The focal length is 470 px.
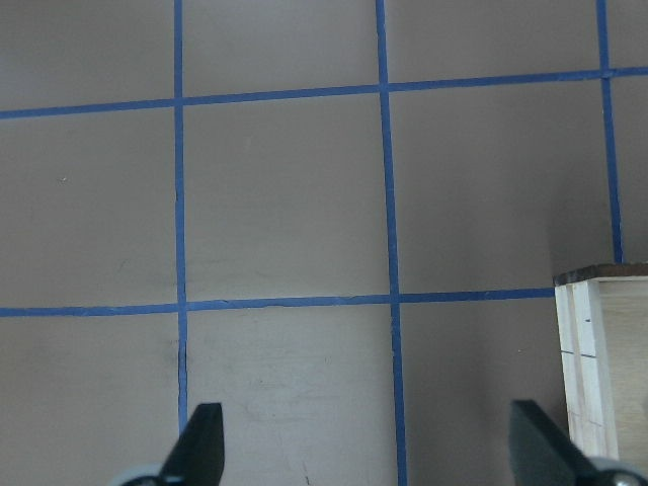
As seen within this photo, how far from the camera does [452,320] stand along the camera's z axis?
51.2 cm

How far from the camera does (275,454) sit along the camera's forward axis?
516 millimetres

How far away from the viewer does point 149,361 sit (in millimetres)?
534

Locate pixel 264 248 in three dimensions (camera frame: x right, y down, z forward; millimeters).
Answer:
(-73, 7, 534)

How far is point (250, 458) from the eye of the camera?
0.518 meters

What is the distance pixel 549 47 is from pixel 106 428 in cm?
66.2

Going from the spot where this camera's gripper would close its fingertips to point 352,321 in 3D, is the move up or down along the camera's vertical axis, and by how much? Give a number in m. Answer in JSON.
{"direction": "down", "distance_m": 0.030}

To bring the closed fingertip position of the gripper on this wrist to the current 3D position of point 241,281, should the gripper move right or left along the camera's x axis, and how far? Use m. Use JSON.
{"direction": "left", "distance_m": 0.111}

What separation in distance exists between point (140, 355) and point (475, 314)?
38.0 cm

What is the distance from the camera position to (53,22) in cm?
57.4

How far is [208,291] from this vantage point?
0.535m

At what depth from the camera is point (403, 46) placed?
0.538 m

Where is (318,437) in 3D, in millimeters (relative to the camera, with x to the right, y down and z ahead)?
(-11, 215, 514)

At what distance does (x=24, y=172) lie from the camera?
1.844 ft

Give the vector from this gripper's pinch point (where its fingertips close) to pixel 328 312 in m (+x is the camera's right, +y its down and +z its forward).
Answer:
(-0.012, 0.020, 0.362)

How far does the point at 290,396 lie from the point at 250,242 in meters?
0.178

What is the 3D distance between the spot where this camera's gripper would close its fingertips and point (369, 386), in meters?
0.368

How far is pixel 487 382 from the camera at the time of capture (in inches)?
19.86

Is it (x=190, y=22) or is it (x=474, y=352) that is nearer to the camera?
(x=474, y=352)

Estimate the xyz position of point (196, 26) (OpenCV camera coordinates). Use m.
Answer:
(-0.157, -0.258, 0.560)

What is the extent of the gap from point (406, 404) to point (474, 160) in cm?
27.9

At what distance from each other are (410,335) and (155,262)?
0.302 m

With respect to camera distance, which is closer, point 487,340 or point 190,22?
point 487,340

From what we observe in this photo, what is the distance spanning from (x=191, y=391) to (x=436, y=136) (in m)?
0.399

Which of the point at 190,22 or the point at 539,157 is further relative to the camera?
the point at 190,22
